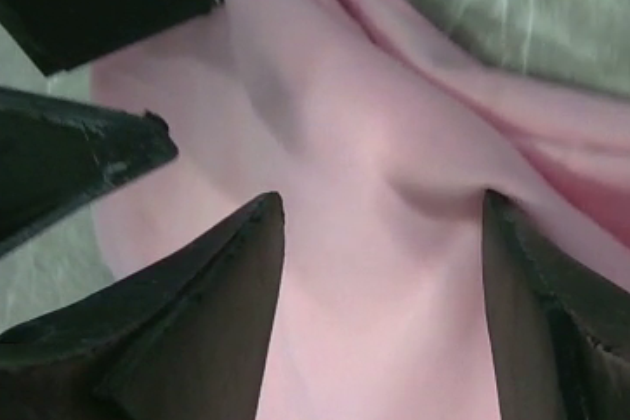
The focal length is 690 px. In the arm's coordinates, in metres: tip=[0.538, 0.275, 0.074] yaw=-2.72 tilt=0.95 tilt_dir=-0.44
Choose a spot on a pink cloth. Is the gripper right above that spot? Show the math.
Pink cloth: pixel (318, 92)
Spot straight below the gripper: (428, 191)
Error right in the image ≈ -0.040 m
Error up in the image ≈ 0.019 m
Image right, in the arm's axes = (cos(yaw), sin(yaw)) = (cos(-2.72), sin(-2.72)) = (-0.912, -0.409)
Image up, in the arm's axes = (-sin(yaw), cos(yaw)) = (0.409, -0.912)
Move = error right × image right + error up × image up = -0.040 × (-0.912, -0.409) + 0.019 × (0.409, -0.912) = (0.044, -0.001) m
Goal = tip + move = (0.538, 0.275) + (0.044, -0.001) = (0.582, 0.274) m
Length of the move = √(0.044² + (-0.001)²) = 0.044 m
Lined up (within 0.02 m)? 0.044 ≥ 0.02, so no
